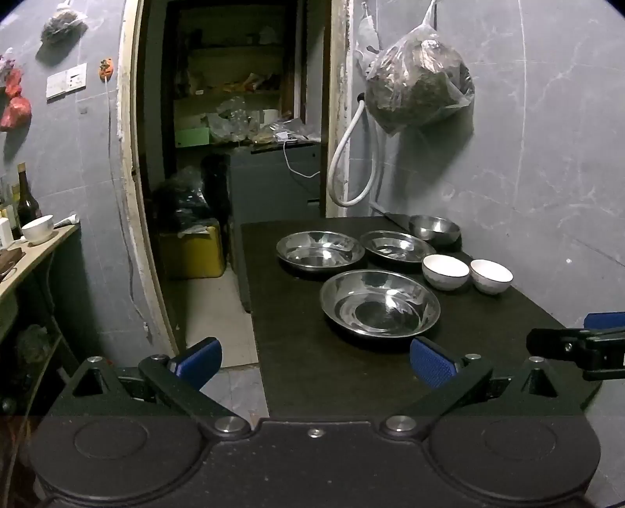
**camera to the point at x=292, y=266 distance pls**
487 mm

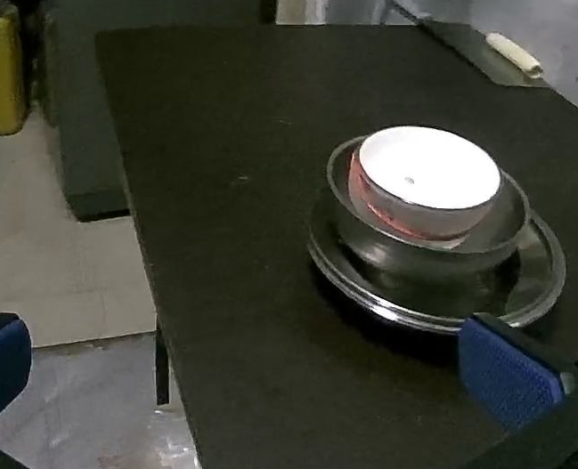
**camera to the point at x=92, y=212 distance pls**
1571 mm

